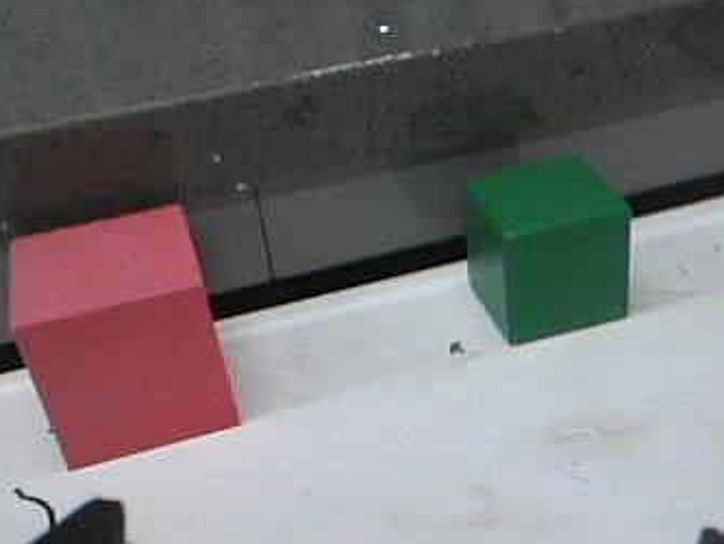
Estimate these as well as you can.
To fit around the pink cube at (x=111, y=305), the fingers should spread 58 mm.
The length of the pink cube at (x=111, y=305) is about 81 mm.
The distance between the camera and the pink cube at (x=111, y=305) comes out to 332 mm.
